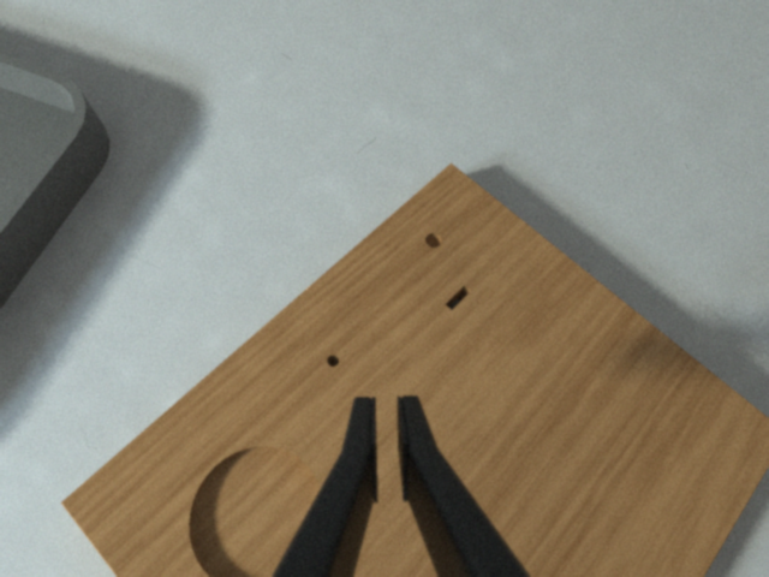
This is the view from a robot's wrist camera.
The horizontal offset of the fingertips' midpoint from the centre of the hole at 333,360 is 0.038 meters.
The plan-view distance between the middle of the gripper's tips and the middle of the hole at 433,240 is 0.095 meters.
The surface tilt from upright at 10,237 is 0 deg.
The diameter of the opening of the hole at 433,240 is 0.008 meters.
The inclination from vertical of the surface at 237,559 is 90 deg.
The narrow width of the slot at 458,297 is 0.004 meters.
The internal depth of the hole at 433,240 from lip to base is 0.004 meters.
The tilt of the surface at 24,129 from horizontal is 0 deg.
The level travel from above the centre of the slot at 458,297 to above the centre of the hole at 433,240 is 0.030 meters.
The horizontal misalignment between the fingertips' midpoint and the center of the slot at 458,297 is 0.072 meters.
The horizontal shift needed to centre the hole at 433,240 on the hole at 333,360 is 0.074 meters.
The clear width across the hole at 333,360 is 0.005 meters.
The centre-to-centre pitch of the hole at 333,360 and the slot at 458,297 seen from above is 0.062 meters.
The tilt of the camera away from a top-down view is 23 deg.
